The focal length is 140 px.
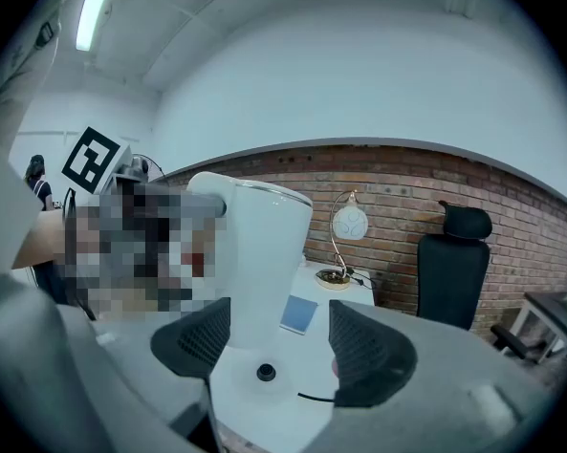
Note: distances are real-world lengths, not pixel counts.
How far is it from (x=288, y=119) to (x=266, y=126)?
142mm

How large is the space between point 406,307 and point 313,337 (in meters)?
0.750

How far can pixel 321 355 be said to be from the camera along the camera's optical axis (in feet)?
0.903

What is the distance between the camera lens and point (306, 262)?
2.494ft

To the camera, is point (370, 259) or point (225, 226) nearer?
point (225, 226)

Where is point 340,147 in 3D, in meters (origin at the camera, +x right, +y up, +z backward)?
(0.320, 0.442, -0.720)

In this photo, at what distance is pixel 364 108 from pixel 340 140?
20.4 centimetres

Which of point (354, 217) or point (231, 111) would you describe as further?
point (231, 111)

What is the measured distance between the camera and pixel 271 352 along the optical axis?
284mm

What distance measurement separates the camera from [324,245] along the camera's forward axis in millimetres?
833

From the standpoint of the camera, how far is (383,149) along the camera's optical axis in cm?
62.4

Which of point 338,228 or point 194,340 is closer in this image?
point 194,340

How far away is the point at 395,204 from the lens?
2.105ft

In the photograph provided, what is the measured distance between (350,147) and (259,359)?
963 mm

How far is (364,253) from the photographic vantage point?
2.423ft

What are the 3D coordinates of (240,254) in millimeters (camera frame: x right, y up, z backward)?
(-51, -33, -164)

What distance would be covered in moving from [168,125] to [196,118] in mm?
710

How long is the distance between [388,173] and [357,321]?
835 millimetres

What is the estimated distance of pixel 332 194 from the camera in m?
0.780

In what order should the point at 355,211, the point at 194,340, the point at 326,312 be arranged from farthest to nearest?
the point at 355,211 > the point at 326,312 > the point at 194,340

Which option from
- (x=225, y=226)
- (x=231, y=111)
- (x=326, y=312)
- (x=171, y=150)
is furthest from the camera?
(x=171, y=150)

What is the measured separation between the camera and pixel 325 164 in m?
0.772

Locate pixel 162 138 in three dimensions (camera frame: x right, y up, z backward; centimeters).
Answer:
(-159.1, 117.1, -138.5)
